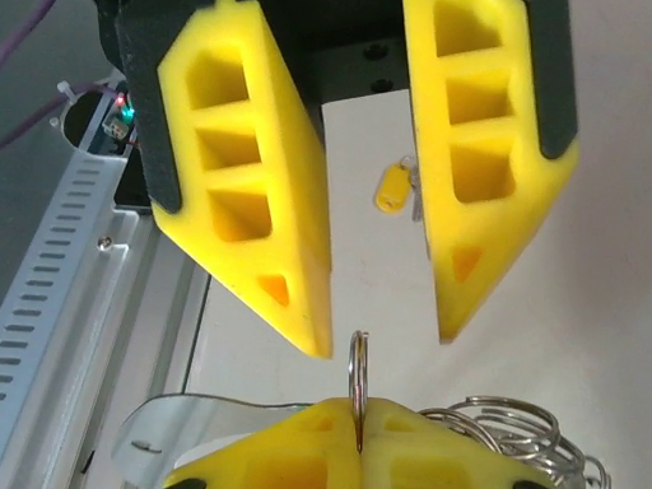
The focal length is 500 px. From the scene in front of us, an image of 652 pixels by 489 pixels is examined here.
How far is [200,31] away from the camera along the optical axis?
3.50 inches

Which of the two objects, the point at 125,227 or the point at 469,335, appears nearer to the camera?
the point at 469,335

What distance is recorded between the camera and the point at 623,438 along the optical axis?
0.287 metres

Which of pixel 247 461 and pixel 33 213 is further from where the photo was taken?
pixel 33 213

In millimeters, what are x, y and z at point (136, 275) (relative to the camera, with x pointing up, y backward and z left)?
(-21, -349, 129)

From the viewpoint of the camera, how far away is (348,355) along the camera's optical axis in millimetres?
316

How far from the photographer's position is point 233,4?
0.089 m

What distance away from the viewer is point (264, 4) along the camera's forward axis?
3.63 inches

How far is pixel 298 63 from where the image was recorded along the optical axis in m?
0.119

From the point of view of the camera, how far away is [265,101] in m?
0.087

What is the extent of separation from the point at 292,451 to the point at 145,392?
0.262m

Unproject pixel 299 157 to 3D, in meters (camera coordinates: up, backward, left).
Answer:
(0.018, -0.103, 0.005)

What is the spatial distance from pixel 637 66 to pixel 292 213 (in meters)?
0.525

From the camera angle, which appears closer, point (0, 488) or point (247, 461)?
point (247, 461)

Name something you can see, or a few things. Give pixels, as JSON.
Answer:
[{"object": "keyring", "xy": [358, 372]}]

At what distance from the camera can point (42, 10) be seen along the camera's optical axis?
31.1 cm

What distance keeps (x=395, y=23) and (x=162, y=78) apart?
6.0cm

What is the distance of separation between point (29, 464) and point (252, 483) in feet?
0.916
